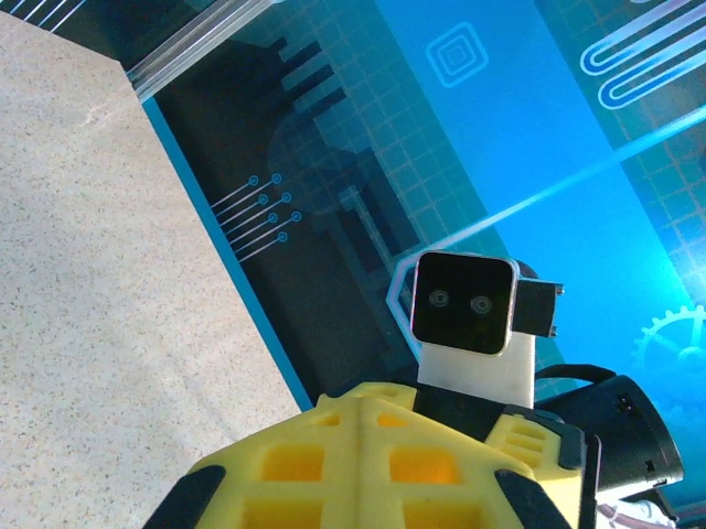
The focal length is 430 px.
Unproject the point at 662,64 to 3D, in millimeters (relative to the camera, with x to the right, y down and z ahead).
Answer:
(422, -272, 579)

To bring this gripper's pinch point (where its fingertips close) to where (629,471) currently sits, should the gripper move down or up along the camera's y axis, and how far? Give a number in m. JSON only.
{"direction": "down", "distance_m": 0.067}

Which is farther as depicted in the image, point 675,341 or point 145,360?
point 675,341

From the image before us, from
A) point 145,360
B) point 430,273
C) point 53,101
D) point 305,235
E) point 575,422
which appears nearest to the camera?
point 430,273

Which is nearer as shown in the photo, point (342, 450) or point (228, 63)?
point (342, 450)

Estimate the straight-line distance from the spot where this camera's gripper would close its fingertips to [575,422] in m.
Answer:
0.18

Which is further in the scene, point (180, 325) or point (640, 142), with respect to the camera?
point (640, 142)

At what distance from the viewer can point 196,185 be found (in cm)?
76.7

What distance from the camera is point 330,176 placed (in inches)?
28.05

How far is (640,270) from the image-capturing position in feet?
2.02

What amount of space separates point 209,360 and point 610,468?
477mm

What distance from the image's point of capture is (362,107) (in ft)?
2.25

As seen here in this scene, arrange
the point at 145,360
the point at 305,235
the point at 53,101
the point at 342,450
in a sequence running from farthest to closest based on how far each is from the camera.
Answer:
the point at 305,235
the point at 53,101
the point at 145,360
the point at 342,450

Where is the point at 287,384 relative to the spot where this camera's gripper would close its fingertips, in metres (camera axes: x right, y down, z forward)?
(-0.111, 0.168, 0.628)

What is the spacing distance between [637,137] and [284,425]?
69.5 centimetres

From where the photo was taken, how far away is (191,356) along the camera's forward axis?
0.54 m

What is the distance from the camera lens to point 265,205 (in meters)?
0.75

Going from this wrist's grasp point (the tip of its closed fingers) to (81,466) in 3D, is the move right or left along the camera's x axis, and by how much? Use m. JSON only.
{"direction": "left", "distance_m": 0.233}

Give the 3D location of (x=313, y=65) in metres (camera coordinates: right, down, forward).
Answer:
(-0.064, -0.325, 0.699)

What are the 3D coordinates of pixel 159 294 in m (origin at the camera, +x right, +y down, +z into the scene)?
(-0.245, 0.039, 0.541)

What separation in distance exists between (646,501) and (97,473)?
493mm

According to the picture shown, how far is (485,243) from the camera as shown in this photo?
2.177 ft

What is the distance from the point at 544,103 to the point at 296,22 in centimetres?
41.3

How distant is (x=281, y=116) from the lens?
72.2 centimetres

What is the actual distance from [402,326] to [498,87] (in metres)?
0.40

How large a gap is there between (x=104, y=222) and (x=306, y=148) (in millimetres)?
333

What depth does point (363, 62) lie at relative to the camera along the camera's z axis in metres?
0.68
